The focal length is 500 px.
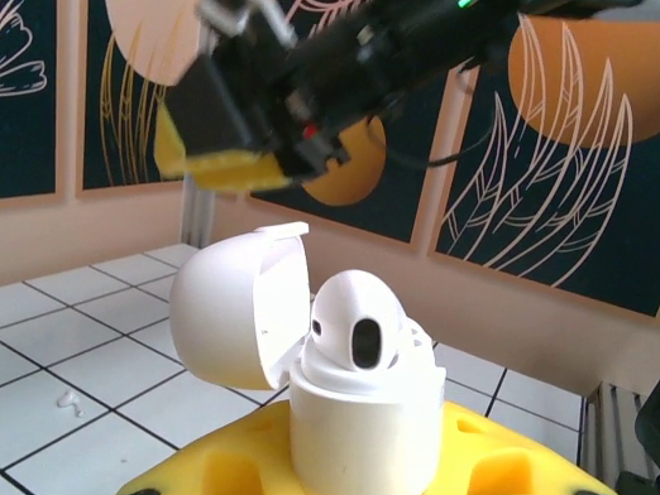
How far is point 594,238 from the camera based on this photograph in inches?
26.00

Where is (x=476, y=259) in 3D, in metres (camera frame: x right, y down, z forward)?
(0.218, 0.018, 0.740)

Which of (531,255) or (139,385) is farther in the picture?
(531,255)

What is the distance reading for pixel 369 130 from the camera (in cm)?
74.4

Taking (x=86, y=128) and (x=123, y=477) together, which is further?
(x=86, y=128)

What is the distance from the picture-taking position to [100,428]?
0.437m

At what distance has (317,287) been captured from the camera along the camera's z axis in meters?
0.867

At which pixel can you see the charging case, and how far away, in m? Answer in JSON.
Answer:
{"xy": [352, 453], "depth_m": 0.058}

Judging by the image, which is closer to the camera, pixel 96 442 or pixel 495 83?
pixel 96 442

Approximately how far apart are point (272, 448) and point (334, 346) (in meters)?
0.020

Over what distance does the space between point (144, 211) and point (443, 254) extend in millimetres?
500

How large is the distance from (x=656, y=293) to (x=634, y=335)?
0.211 feet

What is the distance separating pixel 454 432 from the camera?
0.074m

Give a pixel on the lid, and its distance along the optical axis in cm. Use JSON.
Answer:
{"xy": [238, 308], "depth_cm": 7.5}

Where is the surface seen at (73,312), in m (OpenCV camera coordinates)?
(-0.315, 0.080, 0.619)

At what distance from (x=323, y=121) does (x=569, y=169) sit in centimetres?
50.9

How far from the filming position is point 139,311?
2.139 ft

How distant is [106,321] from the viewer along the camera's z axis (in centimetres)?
61.3

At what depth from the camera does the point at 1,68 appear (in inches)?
23.46
